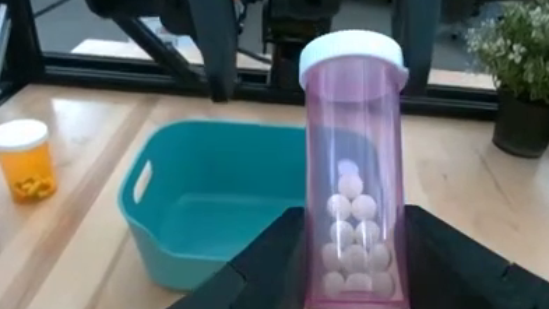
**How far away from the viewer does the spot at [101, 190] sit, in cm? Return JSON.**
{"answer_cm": 45.3}

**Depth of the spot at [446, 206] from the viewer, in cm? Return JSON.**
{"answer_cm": 45.6}

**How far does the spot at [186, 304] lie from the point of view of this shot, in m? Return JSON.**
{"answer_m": 0.063}

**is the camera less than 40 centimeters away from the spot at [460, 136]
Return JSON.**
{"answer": false}

